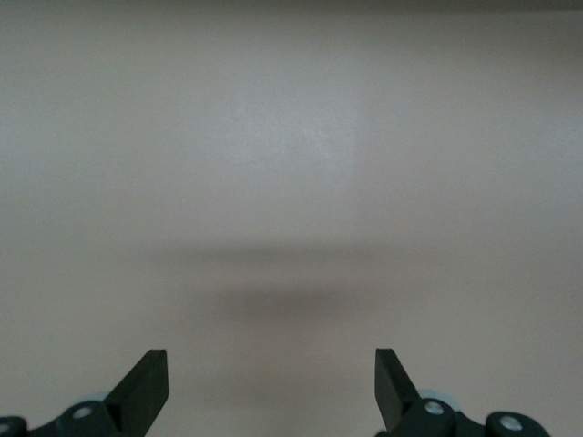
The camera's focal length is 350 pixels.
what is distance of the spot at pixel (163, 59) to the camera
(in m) 0.546m
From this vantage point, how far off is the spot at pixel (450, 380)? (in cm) 60.9cm
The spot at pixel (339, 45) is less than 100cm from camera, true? Yes
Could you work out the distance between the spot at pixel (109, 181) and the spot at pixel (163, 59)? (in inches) 8.3in
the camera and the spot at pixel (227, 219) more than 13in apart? Yes
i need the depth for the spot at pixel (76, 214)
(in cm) 56.7cm
